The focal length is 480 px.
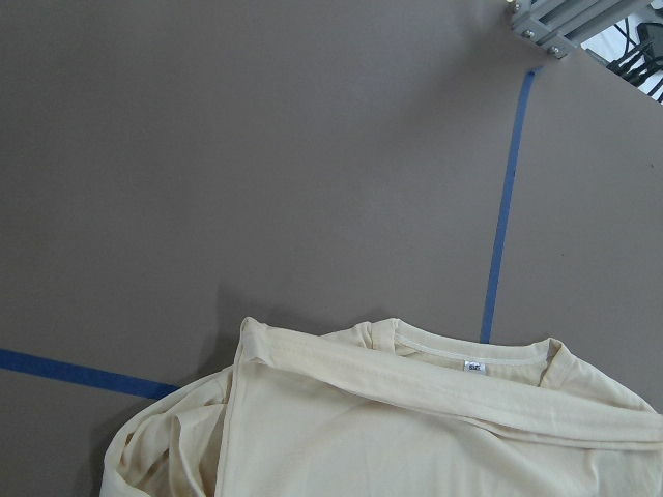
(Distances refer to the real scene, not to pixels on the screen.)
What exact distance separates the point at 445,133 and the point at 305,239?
0.519ft

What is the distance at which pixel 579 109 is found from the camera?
47.3 centimetres

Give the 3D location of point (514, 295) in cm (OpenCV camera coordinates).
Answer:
(15.4, 3.7, 40.8)

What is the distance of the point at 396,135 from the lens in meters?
0.381

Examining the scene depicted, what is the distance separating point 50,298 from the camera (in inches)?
10.68

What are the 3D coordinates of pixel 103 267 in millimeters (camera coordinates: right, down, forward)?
(-135, 10, 284)

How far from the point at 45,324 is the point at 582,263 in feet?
1.419

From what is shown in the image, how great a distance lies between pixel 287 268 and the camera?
331 mm

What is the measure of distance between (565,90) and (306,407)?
0.386m

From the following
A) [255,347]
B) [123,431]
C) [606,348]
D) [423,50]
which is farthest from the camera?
[606,348]

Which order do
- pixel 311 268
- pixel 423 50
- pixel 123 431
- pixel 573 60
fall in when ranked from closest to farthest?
1. pixel 123 431
2. pixel 311 268
3. pixel 423 50
4. pixel 573 60

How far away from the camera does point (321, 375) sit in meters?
0.326

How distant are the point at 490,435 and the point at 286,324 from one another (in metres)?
0.188

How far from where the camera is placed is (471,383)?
372 mm

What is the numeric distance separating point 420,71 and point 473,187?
0.106m

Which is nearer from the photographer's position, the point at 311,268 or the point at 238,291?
the point at 238,291

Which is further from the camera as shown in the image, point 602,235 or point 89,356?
point 602,235

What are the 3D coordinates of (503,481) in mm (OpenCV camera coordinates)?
(135, 181, 377)

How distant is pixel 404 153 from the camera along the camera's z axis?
382 mm

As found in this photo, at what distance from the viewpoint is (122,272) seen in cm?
28.8

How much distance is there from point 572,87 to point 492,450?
1.147 feet

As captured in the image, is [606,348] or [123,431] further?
[606,348]

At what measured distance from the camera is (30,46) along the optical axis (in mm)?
283
